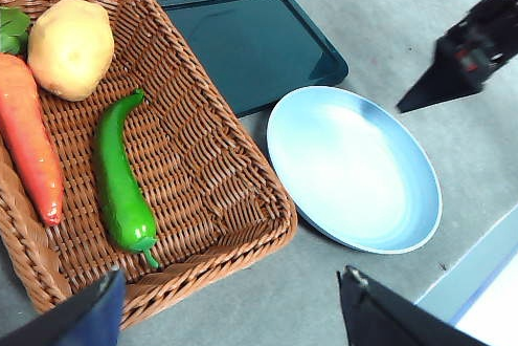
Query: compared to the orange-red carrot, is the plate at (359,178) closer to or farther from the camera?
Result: Farther.
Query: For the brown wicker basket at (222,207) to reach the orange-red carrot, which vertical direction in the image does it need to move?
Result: Up.
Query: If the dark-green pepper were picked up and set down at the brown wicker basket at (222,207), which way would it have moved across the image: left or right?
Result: Right.
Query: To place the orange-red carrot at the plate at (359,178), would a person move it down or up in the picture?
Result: Down.
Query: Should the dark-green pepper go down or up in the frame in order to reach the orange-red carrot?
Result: Up.
